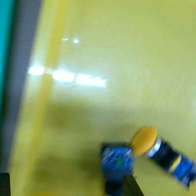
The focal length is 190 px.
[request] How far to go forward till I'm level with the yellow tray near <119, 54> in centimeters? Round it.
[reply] 9 centimetres
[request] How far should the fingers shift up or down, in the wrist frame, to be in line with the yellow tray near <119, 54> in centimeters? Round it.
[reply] 12 centimetres up
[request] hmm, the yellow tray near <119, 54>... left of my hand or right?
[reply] right
